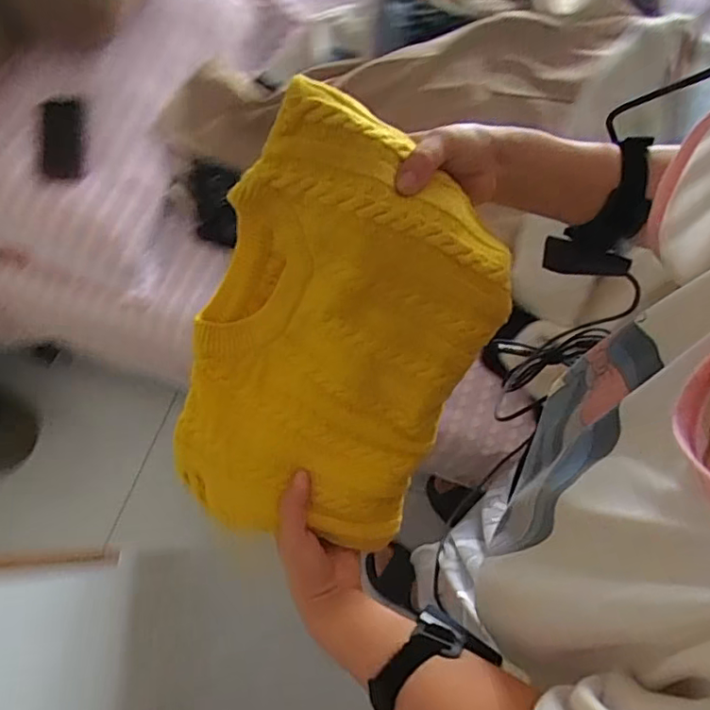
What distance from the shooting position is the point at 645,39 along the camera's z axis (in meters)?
0.911

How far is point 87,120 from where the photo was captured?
3.284 feet

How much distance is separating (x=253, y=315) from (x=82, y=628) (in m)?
0.944

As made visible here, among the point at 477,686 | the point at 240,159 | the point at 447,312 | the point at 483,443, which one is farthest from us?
the point at 240,159

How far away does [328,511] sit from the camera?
1.473ft

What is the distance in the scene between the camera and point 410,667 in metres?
0.374

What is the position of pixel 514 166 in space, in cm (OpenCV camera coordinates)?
(12.3, -14.5, 43.3)

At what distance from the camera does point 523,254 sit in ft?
2.815

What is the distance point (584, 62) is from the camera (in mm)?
939

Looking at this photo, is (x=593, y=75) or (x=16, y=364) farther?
(x=16, y=364)

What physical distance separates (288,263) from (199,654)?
3.457ft

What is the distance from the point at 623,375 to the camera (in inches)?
15.15

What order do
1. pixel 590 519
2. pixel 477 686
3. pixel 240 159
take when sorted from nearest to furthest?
pixel 590 519
pixel 477 686
pixel 240 159

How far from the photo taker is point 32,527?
1232mm

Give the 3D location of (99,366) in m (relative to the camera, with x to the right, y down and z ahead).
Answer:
(-0.624, 0.029, 1.370)

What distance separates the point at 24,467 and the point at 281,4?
1.142 metres

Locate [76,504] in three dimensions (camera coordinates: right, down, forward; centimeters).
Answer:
(-63.2, 34.0, 127.6)

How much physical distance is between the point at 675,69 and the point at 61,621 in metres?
1.455

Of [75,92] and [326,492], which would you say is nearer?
[326,492]

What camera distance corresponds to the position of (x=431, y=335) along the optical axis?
16.61 inches

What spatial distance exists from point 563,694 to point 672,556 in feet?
0.340

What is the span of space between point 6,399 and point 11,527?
0.936ft

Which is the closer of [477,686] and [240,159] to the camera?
[477,686]
